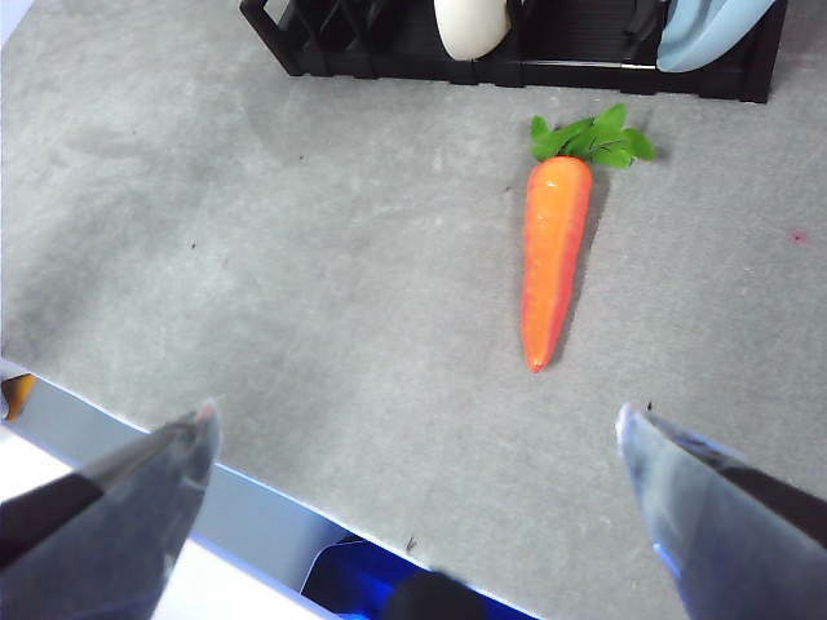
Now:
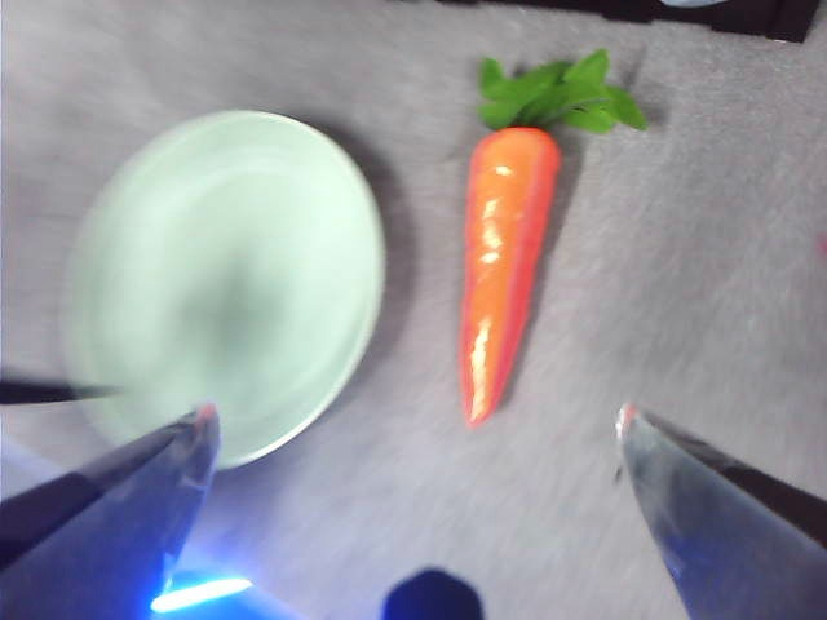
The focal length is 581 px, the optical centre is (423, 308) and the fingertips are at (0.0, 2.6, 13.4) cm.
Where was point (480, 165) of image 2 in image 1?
[533, 184]
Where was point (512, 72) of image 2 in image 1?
[553, 128]
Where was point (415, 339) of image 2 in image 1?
[482, 318]
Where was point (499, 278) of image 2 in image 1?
[550, 262]
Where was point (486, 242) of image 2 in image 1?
[539, 236]
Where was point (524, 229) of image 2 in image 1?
[568, 227]
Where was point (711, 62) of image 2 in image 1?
[701, 118]
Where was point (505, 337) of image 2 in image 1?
[556, 307]
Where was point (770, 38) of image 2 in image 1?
[742, 101]
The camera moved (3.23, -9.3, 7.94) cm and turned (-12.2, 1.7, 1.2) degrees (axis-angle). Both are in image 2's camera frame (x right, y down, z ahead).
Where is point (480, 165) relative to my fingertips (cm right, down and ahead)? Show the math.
Match in image 1: (533, 184)
Lens distortion: small
Corrected for the turn = (533, 184) rotated by (12.2, -1.7, -1.2) degrees = (518, 45)
Disparity in y = 45 − 165 = -120 px
Pixels from centre = 45 − 308 = -263 px
Depth = (focal length × move down − pixels from centre × move ahead) ÷ disparity = (581 × (-9.3) − (-263) × 7.94) ÷ (-120) = (-5403.3 − (-2088.22)) ÷ (-120) = -3315.08 ÷ (-120) = 27.6 cm
Right of the camera = (x − centre x) × depth ÷ focal length = (480 − 423) × 27.6 ÷ 581 = 2.7 cm
Down from the camera = (y − centre y) × depth ÷ focal length = (165 − 308) × 27.6 ÷ 581 = -6.8 cm
Offset = (right, down, depth) − fingertips = (2.7, -6.8, 27.6) − (0.0, 2.6, 13.4) = (2.7, -9.4, 14.2) cm
Between the fingers? no
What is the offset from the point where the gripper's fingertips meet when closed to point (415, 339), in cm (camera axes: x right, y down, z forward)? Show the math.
Match in image 1: (482, 318)
Lens distortion: small
Corrected for the turn = (482, 318) rotated by (12.2, -1.7, -1.2) degrees = (464, 192)
Disparity in y = 192 − 339 = -147 px
Pixels from centre = 192 − 308 = -116 px
Depth = (focal length × move down − pixels from centre × move ahead) ÷ disparity = (581 × (-9.3) − (-116) × 7.94) ÷ (-147) = (-5403.3 − (-921.04)) ÷ (-147) = -4482.26 ÷ (-147) = 30.5 cm
Right of the camera = (x − centre x) × depth ÷ focal length = (415 − 423) × 30.5 ÷ 581 = -0.4 cm
Down from the camera = (y − centre y) × depth ÷ focal length = (339 − 308) × 30.5 ÷ 581 = 1.6 cm
Offset = (right, down, depth) − fingertips = (-0.4, 1.6, 30.5) − (0.0, 2.6, 13.4) = (-0.4, -1.0, 17.1) cm
Between the fingers? no
